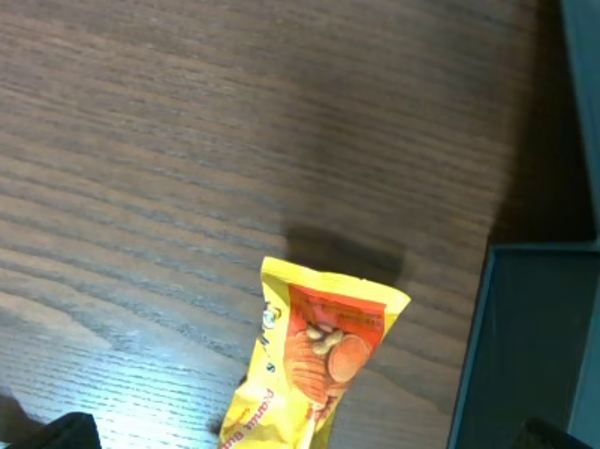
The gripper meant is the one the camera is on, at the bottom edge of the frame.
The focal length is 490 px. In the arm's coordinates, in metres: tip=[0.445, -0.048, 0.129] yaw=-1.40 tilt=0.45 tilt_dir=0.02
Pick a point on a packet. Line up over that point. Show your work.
Packet: pixel (332, 312)
Where the gripper would land: (280, 348)
Gap right in the image ≈ 0.021 m
Gap up in the image ≈ 0.016 m
Image right, in the arm's axes = (cos(yaw), sin(yaw)) = (cos(-1.40), sin(-1.40)) = (0.170, -0.985)
Image up, in the arm's axes = (-sin(yaw), cos(yaw)) = (0.985, 0.170)
Move = gap right × image right + gap up × image up = 0.021 × (0.170, -0.985) + 0.016 × (0.985, 0.170) = (0.019, -0.018) m
Target = tip + move = (0.445, -0.048) + (0.019, -0.018) = (0.464, -0.066) m
Length of the move = √(0.019² + (-0.018)²) = 0.026 m
Already lined up (within 0.02 m)? 0.026 ≥ 0.02, so no
